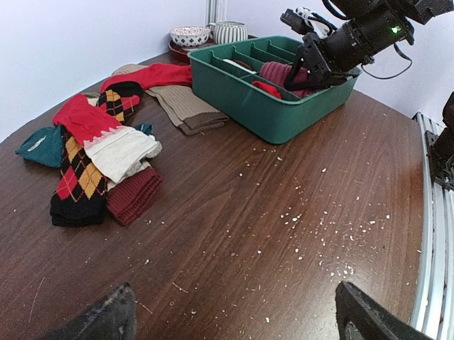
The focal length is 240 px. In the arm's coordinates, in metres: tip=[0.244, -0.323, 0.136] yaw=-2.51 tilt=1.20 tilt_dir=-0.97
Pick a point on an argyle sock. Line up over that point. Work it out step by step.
Argyle sock: at (78, 180)
Spot straight below the gripper: (225, 331)
Error right in the picture ~ -0.191 m
Error up in the picture ~ 0.147 m
Picture right, in the arm's axes = (cos(yaw), sin(yaw)) = (cos(-2.51), sin(-2.51)) = (-0.807, -0.590)
Picture up, in the arm's axes = (-sin(yaw), cos(yaw)) = (0.590, -0.807)
Move = error right * picture right + error up * picture up = -0.191 * (-0.807, -0.590) + 0.147 * (0.590, -0.807) = (0.241, -0.006) m
Target = tip + move = (0.244, -0.323) + (0.241, -0.006) = (0.485, -0.329) m
Length of the move = sqrt(0.241**2 + (-0.006)**2) = 0.241 m
Lined up already (within 0.02 m)? 0.241 >= 0.02, so no
